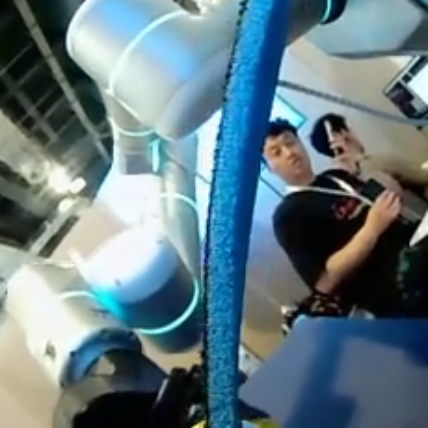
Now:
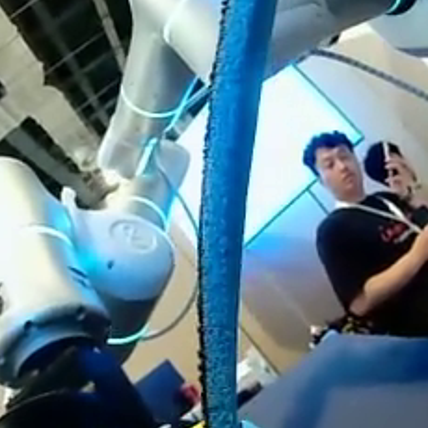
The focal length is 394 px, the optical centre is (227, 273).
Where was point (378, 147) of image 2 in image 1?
[321, 126]
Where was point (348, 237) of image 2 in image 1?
[304, 219]
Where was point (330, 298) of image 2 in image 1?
[294, 279]
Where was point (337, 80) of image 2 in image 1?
hidden
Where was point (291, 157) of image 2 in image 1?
hidden
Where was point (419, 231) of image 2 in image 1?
[371, 204]
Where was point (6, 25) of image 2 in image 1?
out of view
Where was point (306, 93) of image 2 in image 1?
hidden
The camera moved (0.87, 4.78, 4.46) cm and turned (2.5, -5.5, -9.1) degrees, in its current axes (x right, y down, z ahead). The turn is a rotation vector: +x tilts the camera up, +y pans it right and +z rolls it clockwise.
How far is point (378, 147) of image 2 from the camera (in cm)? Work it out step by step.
Same point in image 1: (321, 126)
Lens distortion: too large to triangulate
Depth ≈ 149.1 cm
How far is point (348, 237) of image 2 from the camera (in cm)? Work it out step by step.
Same point in image 1: (304, 219)
Lens distortion: too large to triangulate
Depth ≈ 130.5 cm
